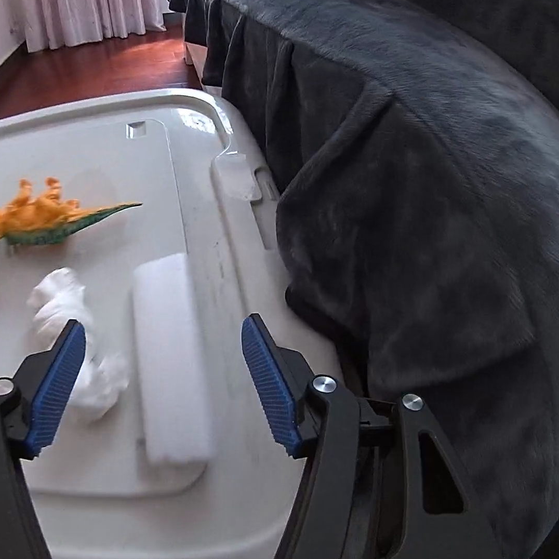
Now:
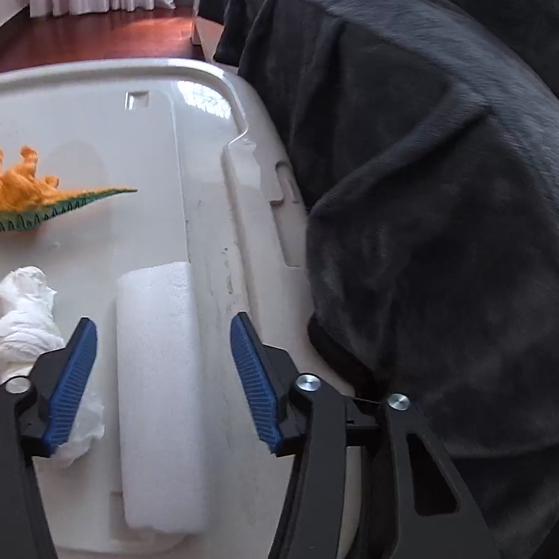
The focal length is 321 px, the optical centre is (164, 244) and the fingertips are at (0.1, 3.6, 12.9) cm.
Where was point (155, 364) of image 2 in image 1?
[164, 335]
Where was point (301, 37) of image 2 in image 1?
[265, 57]
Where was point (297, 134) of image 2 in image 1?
[270, 143]
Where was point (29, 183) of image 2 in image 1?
[56, 206]
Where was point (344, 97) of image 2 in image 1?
[301, 107]
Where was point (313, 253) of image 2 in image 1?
[282, 235]
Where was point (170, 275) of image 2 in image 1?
[172, 264]
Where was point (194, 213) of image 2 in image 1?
[190, 217]
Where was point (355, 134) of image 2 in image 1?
[311, 136]
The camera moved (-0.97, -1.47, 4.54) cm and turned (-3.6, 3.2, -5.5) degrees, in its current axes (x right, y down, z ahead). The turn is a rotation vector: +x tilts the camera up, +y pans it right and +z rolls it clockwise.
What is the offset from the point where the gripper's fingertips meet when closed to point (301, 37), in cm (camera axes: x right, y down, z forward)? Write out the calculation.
Same point in image 1: (265, 57)
Lens distortion: too large to triangulate
Depth ≈ 17.9 cm
Right of the camera ≈ 9.9 cm
Down from the camera ≈ -14.9 cm
From the fingertips = (right, down, depth) - fingertips = (9.9, -14.9, 17.9) - (0.1, 3.6, 12.9) = (9.8, -18.5, 5.0) cm
Between the fingers? no
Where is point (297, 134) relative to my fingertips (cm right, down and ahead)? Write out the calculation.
Same point in image 1: (270, 143)
Lens distortion: too large to triangulate
Depth ≈ 19.7 cm
Right of the camera ≈ 9.2 cm
Down from the camera ≈ -7.5 cm
From the fingertips = (right, down, depth) - fingertips = (9.2, -7.5, 19.7) - (0.1, 3.6, 12.9) = (9.1, -11.1, 6.8) cm
Between the fingers? no
